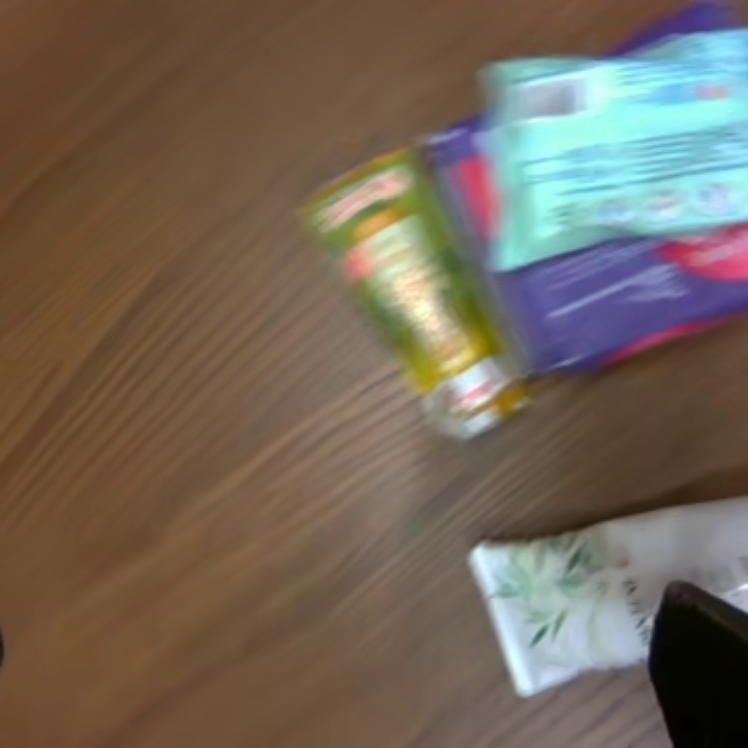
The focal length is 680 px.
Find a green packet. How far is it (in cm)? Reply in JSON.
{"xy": [682, 138], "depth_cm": 25.9}
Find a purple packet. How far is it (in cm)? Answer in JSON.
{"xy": [593, 304], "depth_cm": 28.1}
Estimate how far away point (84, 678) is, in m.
0.397
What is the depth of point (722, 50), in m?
0.252
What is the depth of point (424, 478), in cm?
35.0
